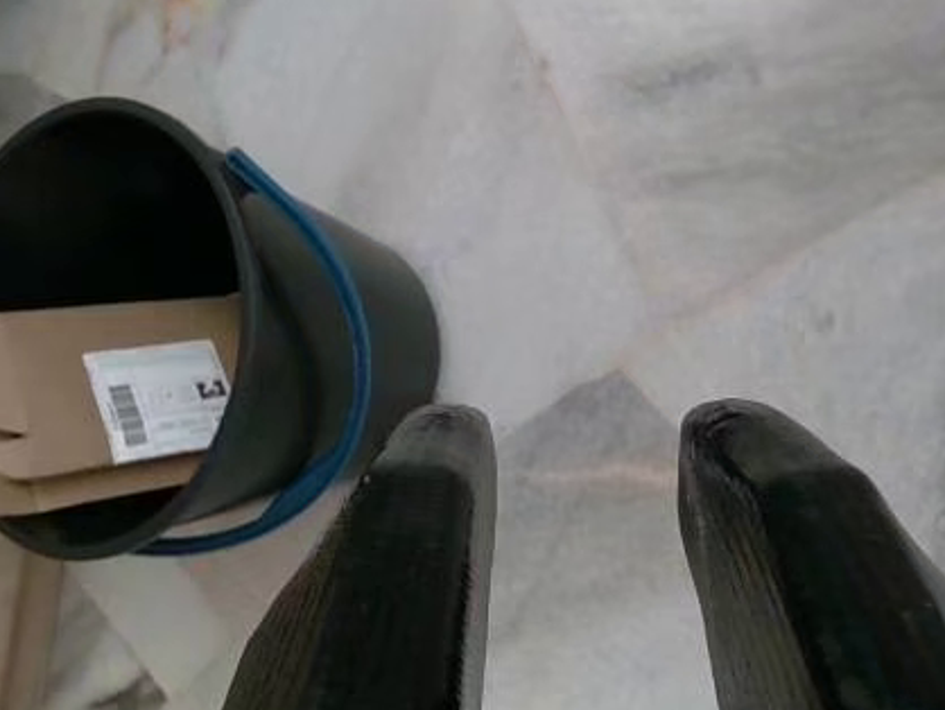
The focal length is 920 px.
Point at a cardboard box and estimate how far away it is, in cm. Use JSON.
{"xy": [55, 408], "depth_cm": 61.9}
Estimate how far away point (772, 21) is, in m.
0.69
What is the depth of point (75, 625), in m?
0.96
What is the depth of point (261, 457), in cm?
58.3
